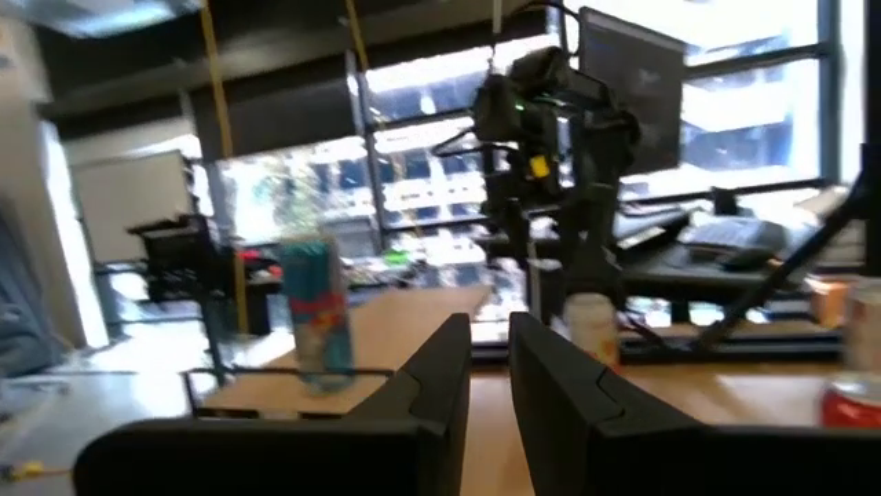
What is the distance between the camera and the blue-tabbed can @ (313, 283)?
I'd say 35.9 centimeters.
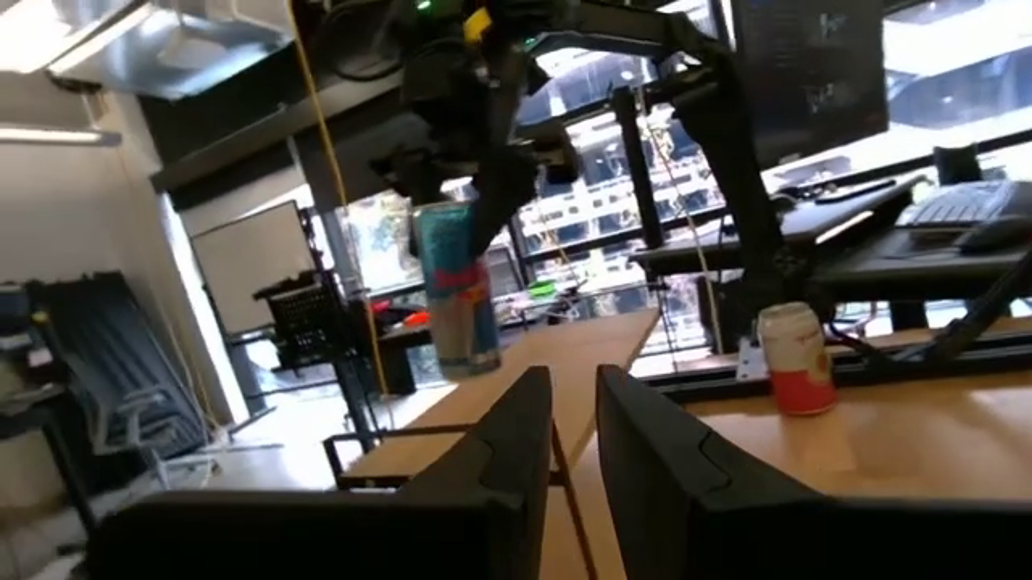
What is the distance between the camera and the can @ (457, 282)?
I'd say 38.7 centimeters.
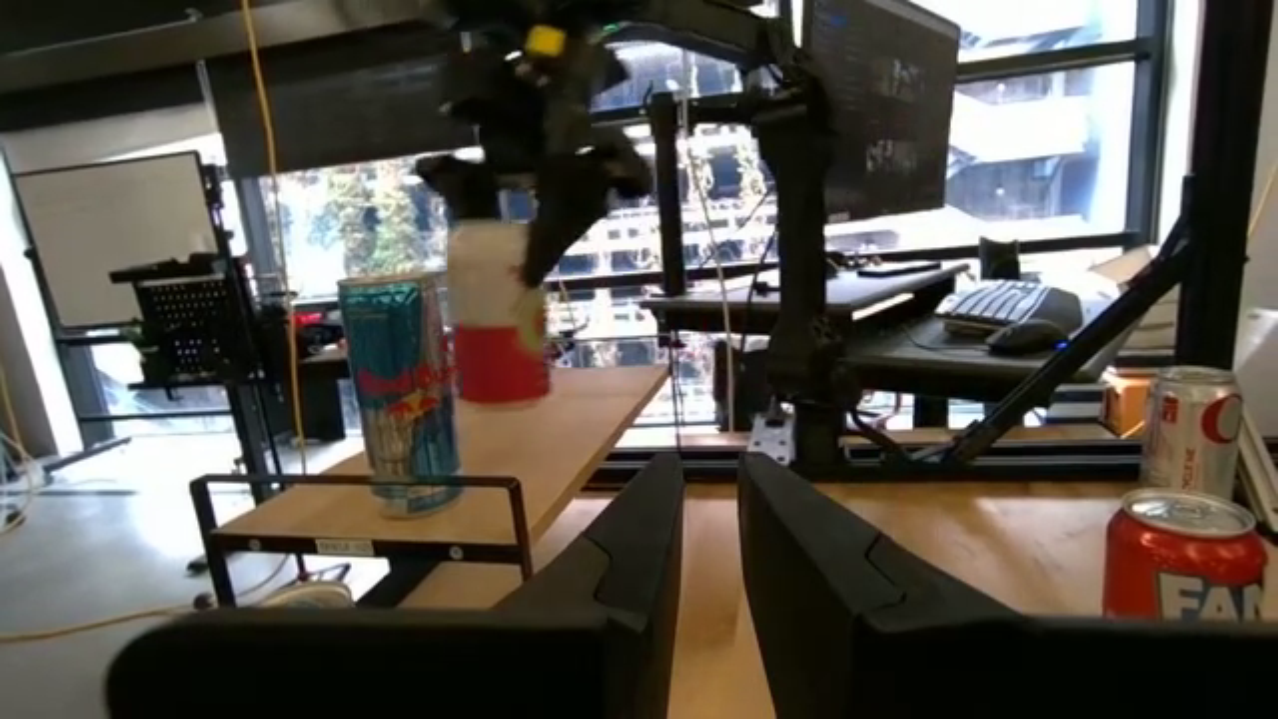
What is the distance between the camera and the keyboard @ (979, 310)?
I'd say 108.6 centimeters.
